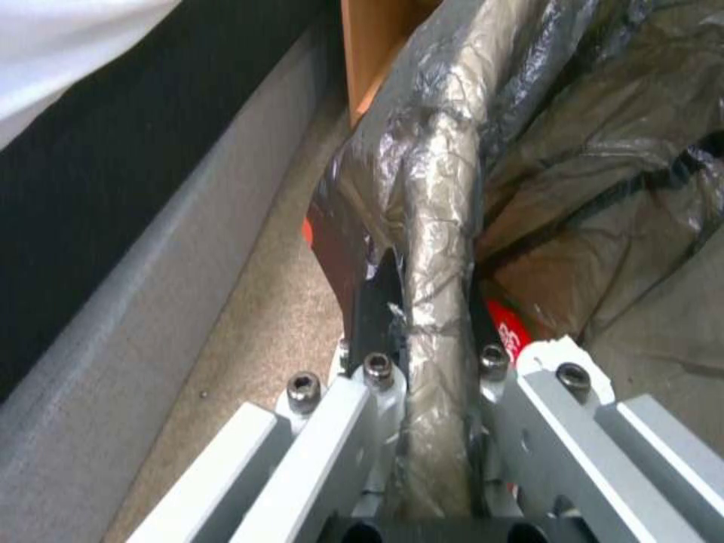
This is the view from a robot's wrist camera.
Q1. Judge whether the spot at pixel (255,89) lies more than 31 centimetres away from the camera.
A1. yes

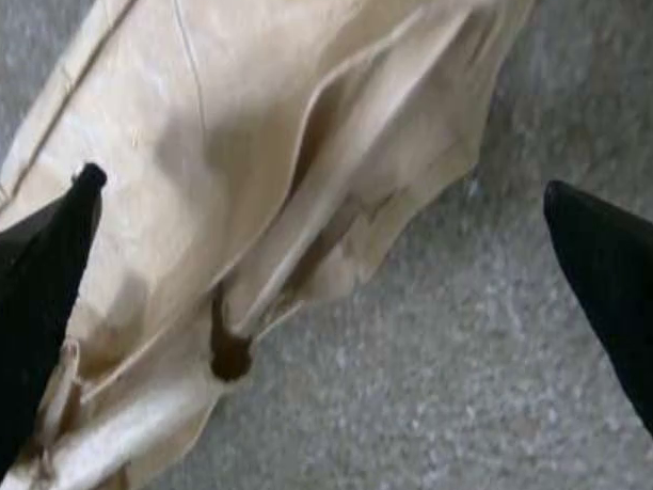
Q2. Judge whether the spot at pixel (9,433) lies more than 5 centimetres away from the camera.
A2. yes

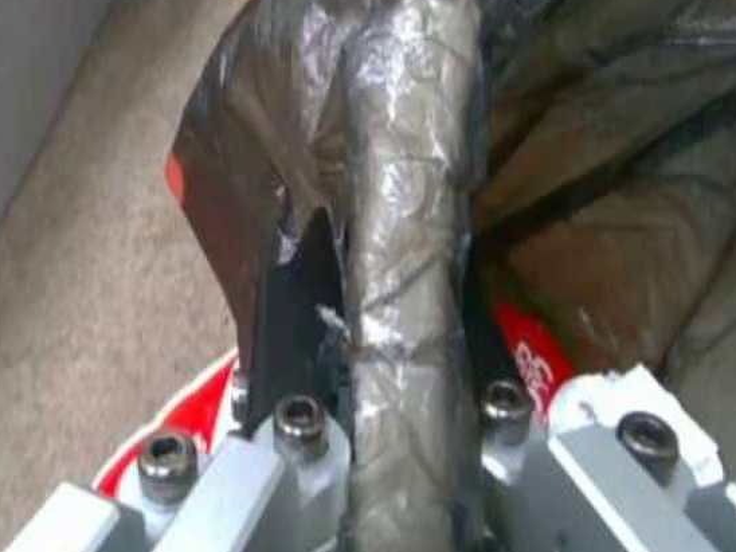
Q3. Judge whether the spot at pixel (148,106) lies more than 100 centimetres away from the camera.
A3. no

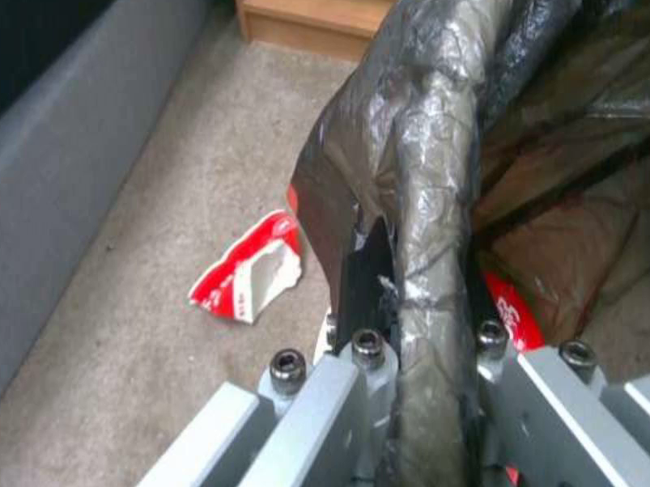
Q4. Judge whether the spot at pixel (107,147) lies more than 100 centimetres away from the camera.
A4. no

